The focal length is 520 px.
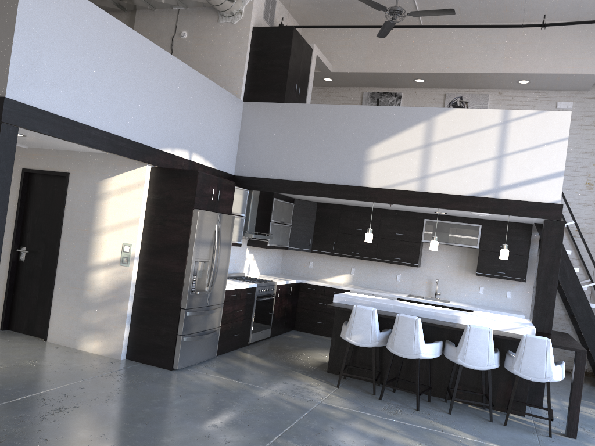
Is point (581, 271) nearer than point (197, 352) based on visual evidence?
No

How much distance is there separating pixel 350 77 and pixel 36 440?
7704mm

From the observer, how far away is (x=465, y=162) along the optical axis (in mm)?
6469

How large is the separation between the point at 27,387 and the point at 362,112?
504 cm

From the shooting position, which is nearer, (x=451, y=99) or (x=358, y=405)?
(x=358, y=405)

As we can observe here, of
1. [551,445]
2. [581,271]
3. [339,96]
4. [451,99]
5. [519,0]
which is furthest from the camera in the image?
[339,96]

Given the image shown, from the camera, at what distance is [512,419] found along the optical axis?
5.40m

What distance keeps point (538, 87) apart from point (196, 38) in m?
5.65

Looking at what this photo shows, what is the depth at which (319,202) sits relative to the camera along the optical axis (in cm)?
926

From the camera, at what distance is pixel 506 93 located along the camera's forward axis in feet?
29.2

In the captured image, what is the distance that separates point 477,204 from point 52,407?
5.06 m

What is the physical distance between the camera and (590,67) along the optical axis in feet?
25.4

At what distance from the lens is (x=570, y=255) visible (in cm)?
842

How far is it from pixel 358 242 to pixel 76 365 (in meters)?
5.06

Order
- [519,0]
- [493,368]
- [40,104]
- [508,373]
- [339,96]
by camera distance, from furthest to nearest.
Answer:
[339,96]
[519,0]
[508,373]
[493,368]
[40,104]

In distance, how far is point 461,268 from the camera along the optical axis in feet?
28.3

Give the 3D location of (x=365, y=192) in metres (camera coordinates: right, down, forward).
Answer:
(0.90, -0.51, 6.87)

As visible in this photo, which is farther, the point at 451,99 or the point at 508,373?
the point at 451,99

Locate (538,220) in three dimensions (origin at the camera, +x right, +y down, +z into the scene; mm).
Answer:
(3454, -143, 7371)

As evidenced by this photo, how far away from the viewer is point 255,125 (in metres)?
7.53

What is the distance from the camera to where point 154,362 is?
5.65 meters

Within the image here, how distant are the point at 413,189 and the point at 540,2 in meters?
3.49

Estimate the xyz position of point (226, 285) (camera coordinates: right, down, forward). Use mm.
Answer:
(-894, 691, 6528)
